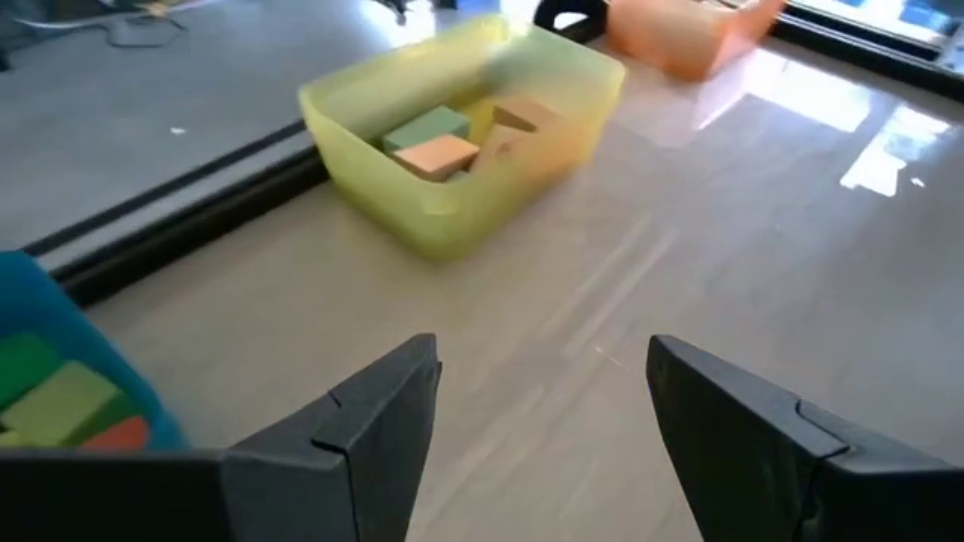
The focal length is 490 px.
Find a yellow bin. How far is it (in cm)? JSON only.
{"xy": [377, 112], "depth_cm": 33.4}
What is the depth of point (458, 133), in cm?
35.9
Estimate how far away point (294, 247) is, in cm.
29.5
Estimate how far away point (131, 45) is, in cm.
211.3
